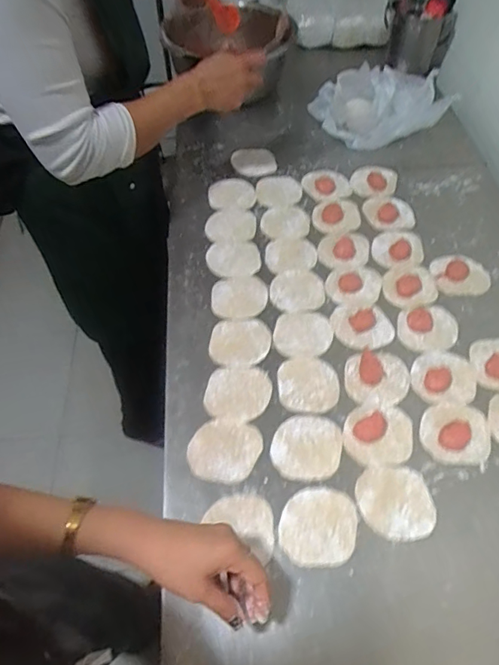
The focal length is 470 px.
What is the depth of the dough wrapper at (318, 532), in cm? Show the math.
Opposite edges: (278, 527), (357, 527)
Real span: about 8.9 cm
Span in the image = 357 - 278 = 79 px
Depth = focal length * real span / span in the image = 470 * 8.9 / 79 = 52.9 cm
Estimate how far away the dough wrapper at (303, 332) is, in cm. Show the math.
Opposite edges: (272, 335), (333, 335)
Real span: about 8.9 cm
Span in the image = 333 - 272 = 61 px
Depth = focal length * real span / span in the image = 470 * 8.9 / 61 = 68.6 cm
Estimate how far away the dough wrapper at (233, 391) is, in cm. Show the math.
Opposite edges: (204, 394), (271, 394)
Real span: about 9.1 cm
Span in the image = 271 - 204 = 67 px
Depth = focal length * real span / span in the image = 470 * 9.1 / 67 = 63.8 cm
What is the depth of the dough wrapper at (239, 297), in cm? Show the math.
Opposite edges: (211, 297), (268, 297)
Real span: about 8.9 cm
Span in the image = 268 - 211 = 57 px
Depth = focal length * real span / span in the image = 470 * 8.9 / 57 = 73.4 cm
